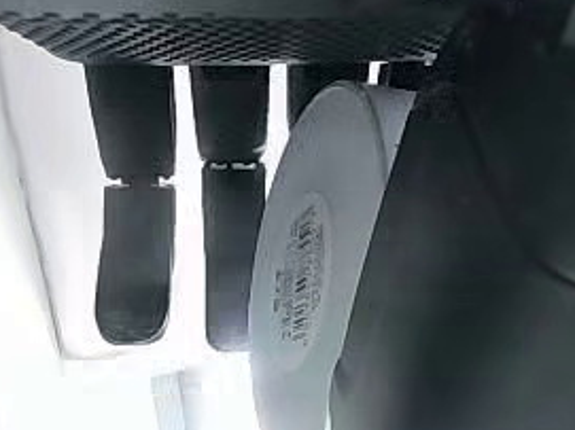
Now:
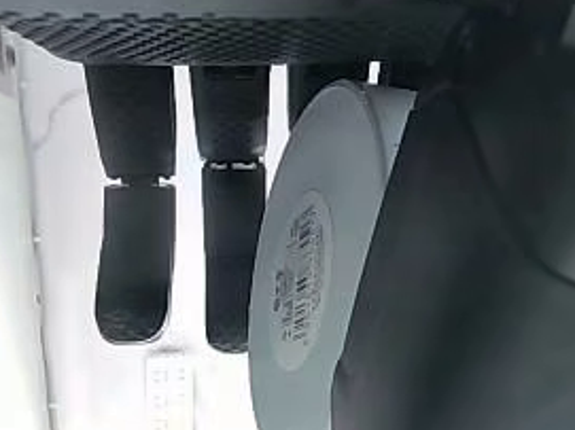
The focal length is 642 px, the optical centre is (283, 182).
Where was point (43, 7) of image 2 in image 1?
on the gripper
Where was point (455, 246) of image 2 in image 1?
on the gripper
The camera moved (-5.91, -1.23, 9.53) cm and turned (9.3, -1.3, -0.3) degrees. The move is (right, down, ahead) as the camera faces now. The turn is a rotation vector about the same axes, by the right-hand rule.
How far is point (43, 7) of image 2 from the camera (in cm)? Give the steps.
Match in image 1: it moves with the camera, so can't triangulate
Estimated depth ≈ 6.5 cm
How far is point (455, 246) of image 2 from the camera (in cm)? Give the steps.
Match in image 1: it moves with the camera, so can't triangulate
Estimated depth ≈ 6.1 cm
